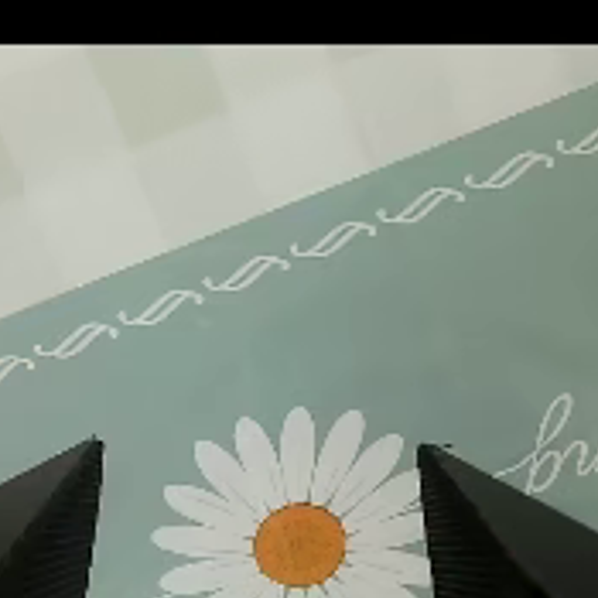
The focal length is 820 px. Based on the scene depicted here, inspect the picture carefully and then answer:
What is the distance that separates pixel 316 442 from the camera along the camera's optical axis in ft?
1.083

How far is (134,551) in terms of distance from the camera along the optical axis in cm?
33.0

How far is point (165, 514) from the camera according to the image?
328 mm

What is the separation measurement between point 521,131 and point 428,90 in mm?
39

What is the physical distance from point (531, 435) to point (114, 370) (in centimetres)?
17.3

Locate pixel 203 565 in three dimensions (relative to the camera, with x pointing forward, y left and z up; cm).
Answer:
(33.4, 4.0, -11.1)

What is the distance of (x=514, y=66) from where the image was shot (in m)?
0.314

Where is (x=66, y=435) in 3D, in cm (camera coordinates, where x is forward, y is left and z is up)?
(31.8, 9.2, -5.4)

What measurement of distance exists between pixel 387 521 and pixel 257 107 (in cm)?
17.4

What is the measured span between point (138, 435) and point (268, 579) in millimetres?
83

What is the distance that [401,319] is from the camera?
327 mm

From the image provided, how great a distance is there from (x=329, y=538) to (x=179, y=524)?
0.062m

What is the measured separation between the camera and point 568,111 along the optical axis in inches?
12.58

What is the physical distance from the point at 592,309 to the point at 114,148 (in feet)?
0.648

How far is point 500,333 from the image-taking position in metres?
0.332

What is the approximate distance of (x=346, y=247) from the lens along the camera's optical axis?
31.9 centimetres

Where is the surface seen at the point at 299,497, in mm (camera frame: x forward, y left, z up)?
(333, 0, -81)

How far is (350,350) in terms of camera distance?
0.326m
